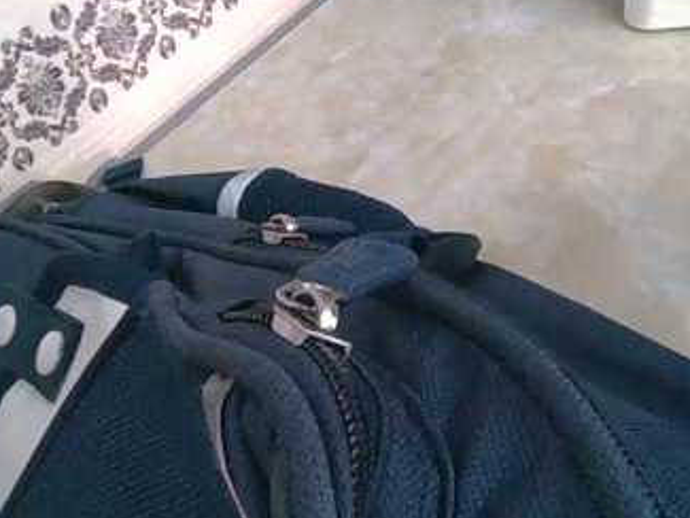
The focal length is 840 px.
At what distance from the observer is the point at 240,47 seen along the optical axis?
1.894ft

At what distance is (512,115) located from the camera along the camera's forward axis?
503 millimetres

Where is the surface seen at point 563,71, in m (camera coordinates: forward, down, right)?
(0.525, -0.116, 0.134)

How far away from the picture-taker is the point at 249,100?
1.788 ft

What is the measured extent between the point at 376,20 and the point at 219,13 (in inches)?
4.36

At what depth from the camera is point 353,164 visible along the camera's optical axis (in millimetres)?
492

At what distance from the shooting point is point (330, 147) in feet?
1.655

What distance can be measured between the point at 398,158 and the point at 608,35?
169 mm

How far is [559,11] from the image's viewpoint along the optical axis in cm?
56.7

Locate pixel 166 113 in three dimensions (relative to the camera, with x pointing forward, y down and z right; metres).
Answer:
(0.543, -0.095, -0.116)

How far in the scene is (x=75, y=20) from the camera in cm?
46.5

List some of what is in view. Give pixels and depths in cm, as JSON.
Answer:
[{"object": "strap", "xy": [302, 451], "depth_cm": 8.9}]

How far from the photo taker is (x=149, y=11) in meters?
0.505

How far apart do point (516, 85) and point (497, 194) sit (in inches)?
3.73

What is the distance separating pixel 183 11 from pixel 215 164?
102 mm
